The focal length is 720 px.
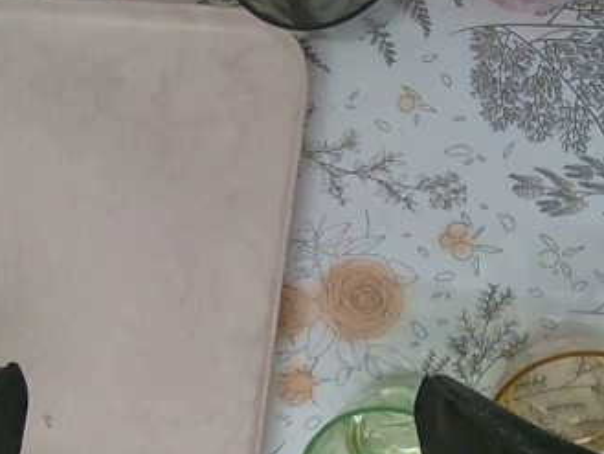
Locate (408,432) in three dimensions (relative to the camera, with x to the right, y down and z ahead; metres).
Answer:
(0.051, 0.099, 0.347)

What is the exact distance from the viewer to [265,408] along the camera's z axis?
13.86 inches

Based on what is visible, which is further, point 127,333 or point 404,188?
point 127,333

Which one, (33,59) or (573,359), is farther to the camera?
(33,59)

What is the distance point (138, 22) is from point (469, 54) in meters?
0.160

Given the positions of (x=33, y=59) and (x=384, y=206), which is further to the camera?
(x=33, y=59)

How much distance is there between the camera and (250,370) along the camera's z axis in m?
0.362

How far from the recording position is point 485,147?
1.102ft

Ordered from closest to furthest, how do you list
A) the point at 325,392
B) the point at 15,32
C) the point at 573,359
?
the point at 573,359
the point at 325,392
the point at 15,32

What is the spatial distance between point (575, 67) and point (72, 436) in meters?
0.312

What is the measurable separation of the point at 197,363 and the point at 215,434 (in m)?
0.039

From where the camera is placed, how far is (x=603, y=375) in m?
0.327

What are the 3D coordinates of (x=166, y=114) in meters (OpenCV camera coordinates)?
(-0.069, -0.056, 0.364)

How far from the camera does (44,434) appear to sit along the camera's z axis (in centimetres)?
39.1

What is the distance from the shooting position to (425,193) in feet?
1.124

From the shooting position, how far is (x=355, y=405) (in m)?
0.354

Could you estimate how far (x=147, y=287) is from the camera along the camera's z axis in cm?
37.2

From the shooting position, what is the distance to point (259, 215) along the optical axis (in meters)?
0.357

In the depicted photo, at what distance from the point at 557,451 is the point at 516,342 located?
0.803 ft

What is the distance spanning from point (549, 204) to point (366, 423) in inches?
5.16

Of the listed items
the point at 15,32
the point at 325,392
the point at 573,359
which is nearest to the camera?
the point at 573,359

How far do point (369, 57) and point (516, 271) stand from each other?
118mm

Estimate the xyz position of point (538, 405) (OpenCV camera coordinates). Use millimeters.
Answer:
(107, 81, 333)
